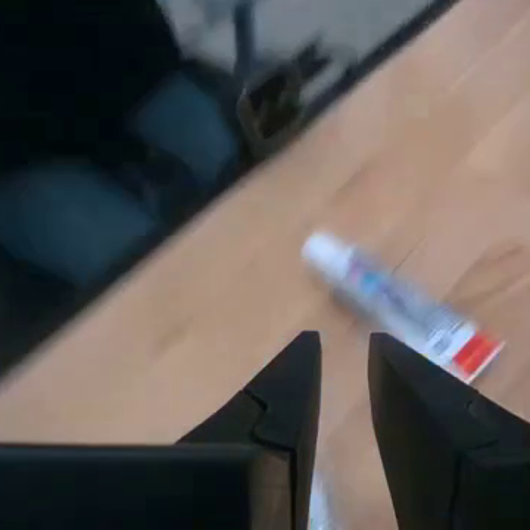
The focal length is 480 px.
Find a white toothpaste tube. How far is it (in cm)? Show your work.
Location: (420, 321)
Edges: (304, 247), (488, 364)
Apparent span = √((488 - 304)² + (364 - 247)²) = 218 px
Physical span ≈ 9.9 cm
Distance = focal length · physical span / apparent span = 480 · 9.9 / 218 = 21.8 cm
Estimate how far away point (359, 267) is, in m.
0.22
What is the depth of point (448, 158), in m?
0.28
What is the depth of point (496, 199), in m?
0.26
